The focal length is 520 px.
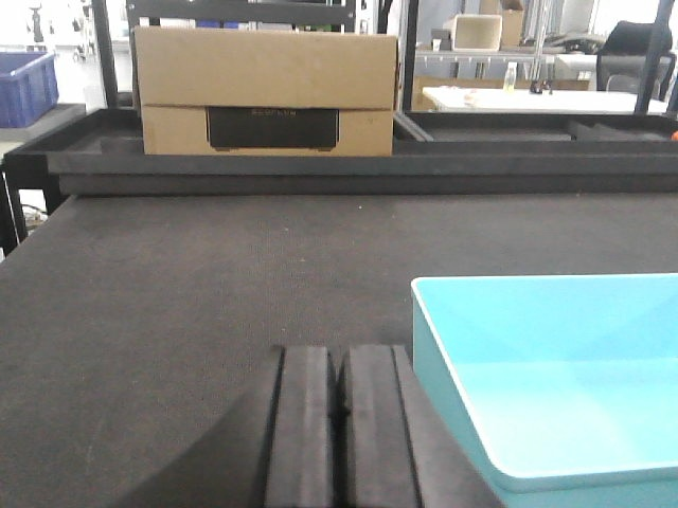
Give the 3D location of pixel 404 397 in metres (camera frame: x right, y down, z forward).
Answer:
(0.013, 0.028, 0.090)

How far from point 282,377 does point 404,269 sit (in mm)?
651

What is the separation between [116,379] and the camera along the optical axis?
0.511 m

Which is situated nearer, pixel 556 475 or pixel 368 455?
pixel 368 455

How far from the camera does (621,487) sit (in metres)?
0.313

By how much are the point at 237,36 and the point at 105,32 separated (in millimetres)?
906

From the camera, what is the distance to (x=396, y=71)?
0.991m

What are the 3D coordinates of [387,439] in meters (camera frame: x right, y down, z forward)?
(0.009, 0.031, 0.079)

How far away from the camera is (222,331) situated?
1.923 feet

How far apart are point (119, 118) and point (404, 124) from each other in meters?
0.913

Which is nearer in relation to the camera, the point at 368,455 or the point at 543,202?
the point at 368,455

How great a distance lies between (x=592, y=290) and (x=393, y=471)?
52.0 cm

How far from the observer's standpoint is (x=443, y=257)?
0.777 metres

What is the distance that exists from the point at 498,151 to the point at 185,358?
969mm

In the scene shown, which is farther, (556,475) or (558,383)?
(558,383)

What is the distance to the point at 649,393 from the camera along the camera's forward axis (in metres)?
0.511

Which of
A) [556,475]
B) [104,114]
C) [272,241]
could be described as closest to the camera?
[556,475]

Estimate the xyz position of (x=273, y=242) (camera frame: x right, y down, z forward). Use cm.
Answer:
(-8.3, 1.7, 80.4)

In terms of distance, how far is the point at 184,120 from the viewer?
0.932m

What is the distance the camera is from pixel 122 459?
42.4 centimetres

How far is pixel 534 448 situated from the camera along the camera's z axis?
1.458 ft

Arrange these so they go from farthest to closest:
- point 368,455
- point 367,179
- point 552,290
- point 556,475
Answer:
1. point 367,179
2. point 552,290
3. point 556,475
4. point 368,455

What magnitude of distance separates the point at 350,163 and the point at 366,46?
8.27 inches
